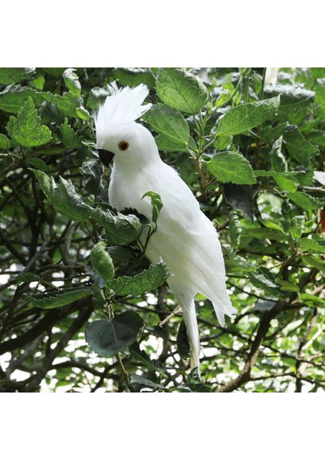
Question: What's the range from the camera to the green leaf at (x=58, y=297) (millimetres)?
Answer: 898 millimetres

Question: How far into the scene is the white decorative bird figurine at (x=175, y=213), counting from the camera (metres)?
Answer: 0.940 metres

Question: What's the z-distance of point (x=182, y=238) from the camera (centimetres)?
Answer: 94.7 centimetres

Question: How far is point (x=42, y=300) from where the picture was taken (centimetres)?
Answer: 89.1 centimetres

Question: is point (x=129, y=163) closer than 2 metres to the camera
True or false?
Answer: True

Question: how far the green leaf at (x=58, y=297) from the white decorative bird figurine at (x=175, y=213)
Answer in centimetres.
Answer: 15.6 centimetres

